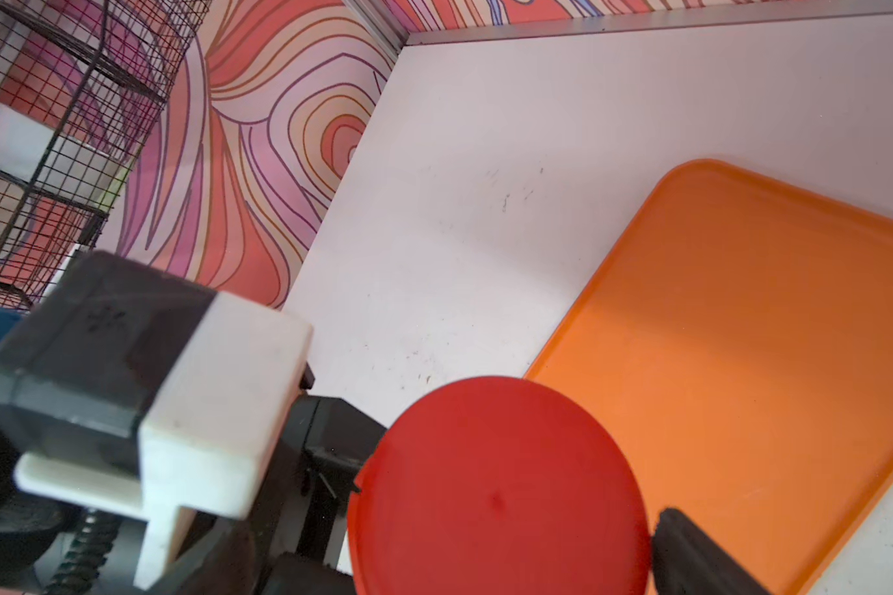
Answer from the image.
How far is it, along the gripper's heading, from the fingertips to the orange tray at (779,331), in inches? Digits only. 8.3
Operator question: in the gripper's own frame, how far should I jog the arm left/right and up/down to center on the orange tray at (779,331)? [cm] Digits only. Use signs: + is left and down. (-23.4, 8.2)
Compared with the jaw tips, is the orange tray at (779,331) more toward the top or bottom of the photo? top
